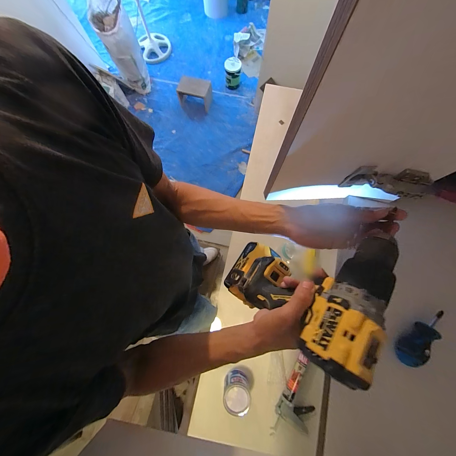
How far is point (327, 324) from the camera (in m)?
0.274
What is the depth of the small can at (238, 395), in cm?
78.9
